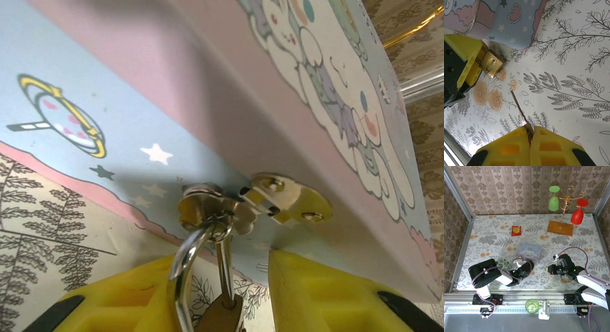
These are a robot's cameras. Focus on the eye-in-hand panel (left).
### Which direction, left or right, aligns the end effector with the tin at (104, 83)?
left

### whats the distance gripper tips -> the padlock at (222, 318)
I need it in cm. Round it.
2

